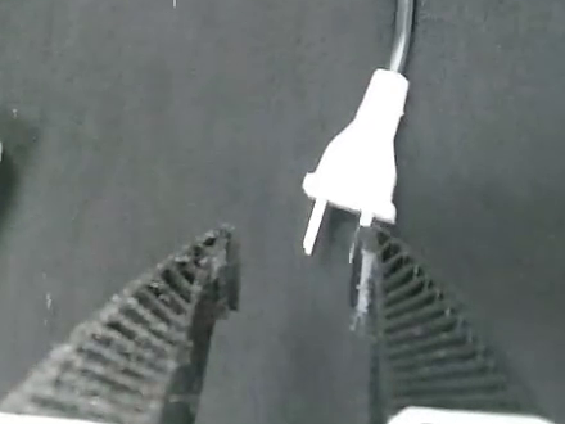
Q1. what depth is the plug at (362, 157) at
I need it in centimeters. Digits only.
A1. 15.8

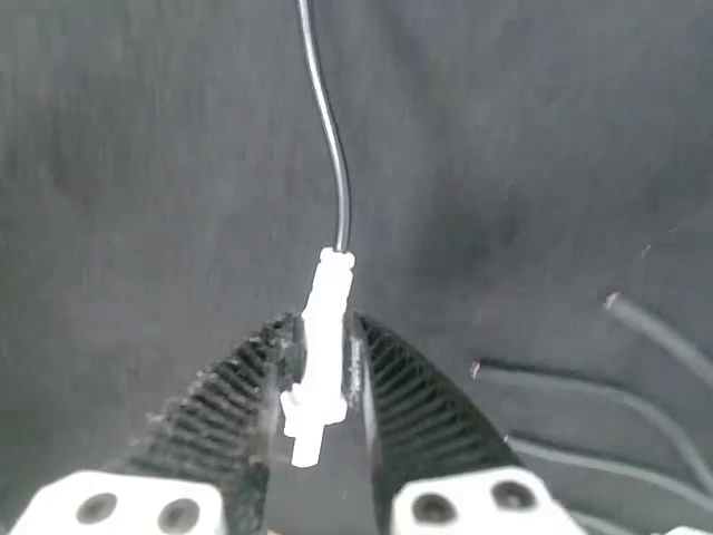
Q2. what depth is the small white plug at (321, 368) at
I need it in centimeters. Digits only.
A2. 12.6

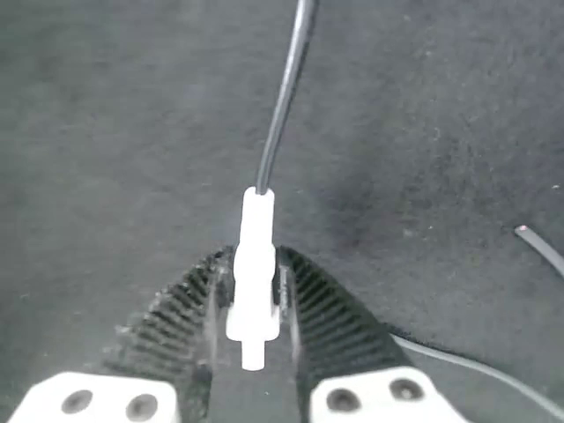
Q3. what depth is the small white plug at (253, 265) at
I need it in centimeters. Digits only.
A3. 11.9

